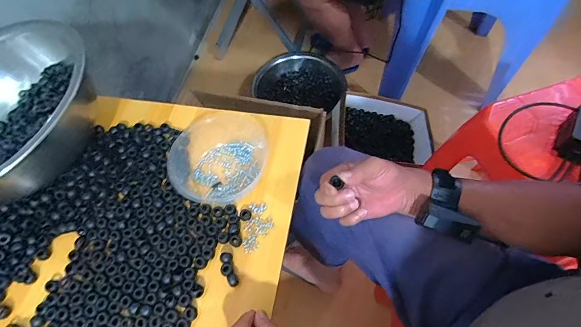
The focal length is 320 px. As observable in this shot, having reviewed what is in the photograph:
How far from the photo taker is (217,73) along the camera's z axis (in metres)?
1.26

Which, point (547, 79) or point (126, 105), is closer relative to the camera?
point (126, 105)

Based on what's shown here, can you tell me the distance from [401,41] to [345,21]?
171 millimetres

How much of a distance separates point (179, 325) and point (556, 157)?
605 millimetres

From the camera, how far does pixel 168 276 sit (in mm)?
421

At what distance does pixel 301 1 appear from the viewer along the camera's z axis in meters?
0.90

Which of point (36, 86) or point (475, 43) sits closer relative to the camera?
point (36, 86)

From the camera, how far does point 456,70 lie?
45.74 inches

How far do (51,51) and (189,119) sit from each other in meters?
0.23

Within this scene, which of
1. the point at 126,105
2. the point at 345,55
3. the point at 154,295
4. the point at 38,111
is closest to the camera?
the point at 154,295

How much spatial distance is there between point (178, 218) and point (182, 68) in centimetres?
86.8

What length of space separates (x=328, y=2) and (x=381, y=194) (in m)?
0.65

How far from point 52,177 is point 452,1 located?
92.0 centimetres

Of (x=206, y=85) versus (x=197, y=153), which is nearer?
(x=197, y=153)

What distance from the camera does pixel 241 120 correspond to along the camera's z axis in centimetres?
54.6

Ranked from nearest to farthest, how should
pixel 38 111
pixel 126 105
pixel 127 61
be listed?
pixel 38 111
pixel 126 105
pixel 127 61

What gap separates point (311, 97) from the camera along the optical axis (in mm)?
1176

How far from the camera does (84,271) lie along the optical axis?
1.414 ft

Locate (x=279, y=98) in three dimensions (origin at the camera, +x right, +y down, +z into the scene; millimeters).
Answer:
(-41, -234, 1174)

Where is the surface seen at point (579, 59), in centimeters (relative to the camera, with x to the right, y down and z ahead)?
(103.9, -37.2, 117.1)

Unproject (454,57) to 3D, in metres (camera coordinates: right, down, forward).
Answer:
(0.590, -0.380, 1.172)

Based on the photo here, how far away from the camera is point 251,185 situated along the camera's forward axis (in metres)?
0.49

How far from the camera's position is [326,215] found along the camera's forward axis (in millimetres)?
398
